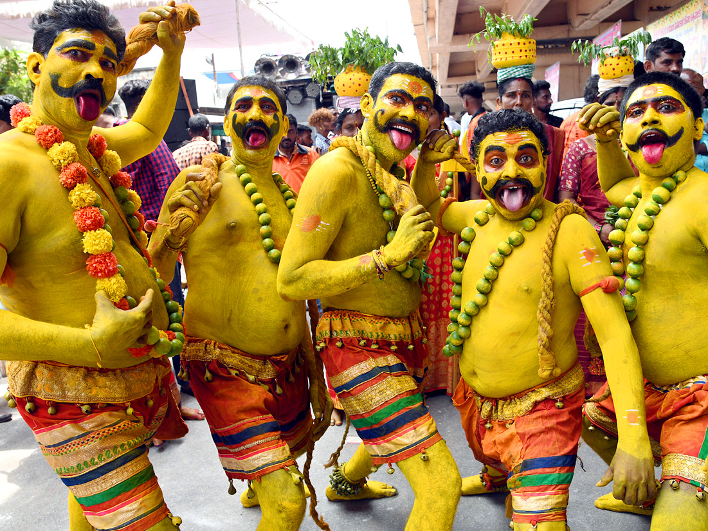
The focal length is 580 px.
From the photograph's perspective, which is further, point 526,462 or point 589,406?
point 589,406

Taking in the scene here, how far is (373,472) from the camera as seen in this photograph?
10.1ft

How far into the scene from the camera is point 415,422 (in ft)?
7.22

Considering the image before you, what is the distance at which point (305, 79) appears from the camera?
11.7 m

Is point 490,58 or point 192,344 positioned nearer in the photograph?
point 192,344

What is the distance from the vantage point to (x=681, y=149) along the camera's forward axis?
2126mm

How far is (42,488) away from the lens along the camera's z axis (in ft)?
11.3

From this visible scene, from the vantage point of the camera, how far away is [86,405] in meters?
1.90

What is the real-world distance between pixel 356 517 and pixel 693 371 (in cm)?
178

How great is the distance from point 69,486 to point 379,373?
1.15 m

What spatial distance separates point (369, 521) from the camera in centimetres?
296

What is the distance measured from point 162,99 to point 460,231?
56.1 inches

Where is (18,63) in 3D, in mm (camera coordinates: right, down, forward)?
(-6708, -4048, 11494)

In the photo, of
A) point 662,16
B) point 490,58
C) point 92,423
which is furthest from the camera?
point 662,16

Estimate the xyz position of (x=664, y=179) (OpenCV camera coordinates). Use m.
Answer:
(1.17, -0.33, 2.19)

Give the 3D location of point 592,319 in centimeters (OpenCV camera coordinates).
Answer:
(85, 19, 207)

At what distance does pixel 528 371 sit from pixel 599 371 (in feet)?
1.50

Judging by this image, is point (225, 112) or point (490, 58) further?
point (490, 58)

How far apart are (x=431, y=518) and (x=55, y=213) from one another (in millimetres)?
1657

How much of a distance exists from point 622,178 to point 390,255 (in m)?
1.23

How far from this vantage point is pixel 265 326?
2357mm

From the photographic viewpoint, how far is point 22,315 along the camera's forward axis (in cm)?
183

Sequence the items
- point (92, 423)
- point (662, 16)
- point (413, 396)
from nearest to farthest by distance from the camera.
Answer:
1. point (92, 423)
2. point (413, 396)
3. point (662, 16)
